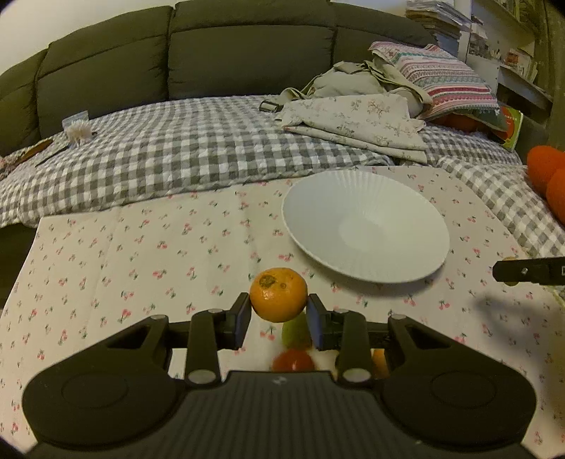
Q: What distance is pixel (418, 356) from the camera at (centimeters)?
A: About 6.4 cm.
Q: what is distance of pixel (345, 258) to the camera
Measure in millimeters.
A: Approximately 286 mm.
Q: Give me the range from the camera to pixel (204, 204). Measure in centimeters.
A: Approximately 37.8 cm.
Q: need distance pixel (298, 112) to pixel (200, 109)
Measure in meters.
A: Approximately 0.281 m.
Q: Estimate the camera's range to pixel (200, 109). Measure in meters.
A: Maybe 0.624 m.
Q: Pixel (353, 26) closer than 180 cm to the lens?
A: Yes.
